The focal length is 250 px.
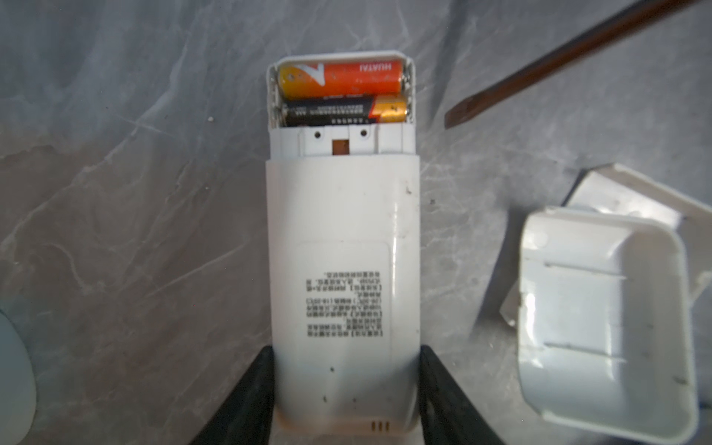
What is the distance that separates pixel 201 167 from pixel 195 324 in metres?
0.07

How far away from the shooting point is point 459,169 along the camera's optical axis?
0.303 feet

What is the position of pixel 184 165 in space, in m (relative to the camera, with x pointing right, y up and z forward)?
(-0.078, 0.024, 0.120)

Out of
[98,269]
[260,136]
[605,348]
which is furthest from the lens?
[98,269]

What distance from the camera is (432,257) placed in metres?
0.10

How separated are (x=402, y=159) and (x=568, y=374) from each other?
0.267 ft

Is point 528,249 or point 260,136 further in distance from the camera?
point 260,136

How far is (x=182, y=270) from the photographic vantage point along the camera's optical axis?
124mm

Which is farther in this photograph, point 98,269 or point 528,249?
point 98,269

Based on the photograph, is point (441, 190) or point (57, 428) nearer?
point (441, 190)

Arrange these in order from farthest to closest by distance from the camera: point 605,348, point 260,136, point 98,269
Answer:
1. point 98,269
2. point 260,136
3. point 605,348

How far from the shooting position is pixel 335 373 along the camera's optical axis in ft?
0.28

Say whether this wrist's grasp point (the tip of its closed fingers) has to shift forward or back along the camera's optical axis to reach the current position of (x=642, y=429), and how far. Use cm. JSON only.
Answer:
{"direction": "back", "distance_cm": 2.7}

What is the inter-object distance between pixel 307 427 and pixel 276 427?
40 mm

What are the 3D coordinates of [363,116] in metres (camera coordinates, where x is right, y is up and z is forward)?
(0.006, 0.033, 0.087)

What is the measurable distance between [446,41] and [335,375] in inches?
4.66

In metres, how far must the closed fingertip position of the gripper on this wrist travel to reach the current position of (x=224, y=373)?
0.07

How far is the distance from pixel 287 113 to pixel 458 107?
6.2 centimetres

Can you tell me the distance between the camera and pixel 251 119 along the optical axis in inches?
4.35

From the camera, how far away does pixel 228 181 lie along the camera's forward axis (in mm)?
115

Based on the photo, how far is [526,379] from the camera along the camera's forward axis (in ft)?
0.26

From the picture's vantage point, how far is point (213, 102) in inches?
4.50

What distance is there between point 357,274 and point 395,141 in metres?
0.04

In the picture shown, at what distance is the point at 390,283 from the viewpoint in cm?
8.5

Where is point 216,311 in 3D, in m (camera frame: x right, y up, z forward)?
(-0.063, -0.042, 0.120)

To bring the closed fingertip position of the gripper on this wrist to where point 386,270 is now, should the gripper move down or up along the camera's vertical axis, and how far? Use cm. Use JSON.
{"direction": "up", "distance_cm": 3.4}

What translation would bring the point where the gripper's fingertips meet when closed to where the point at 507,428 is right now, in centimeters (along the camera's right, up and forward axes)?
(6.2, -2.4, 0.0)
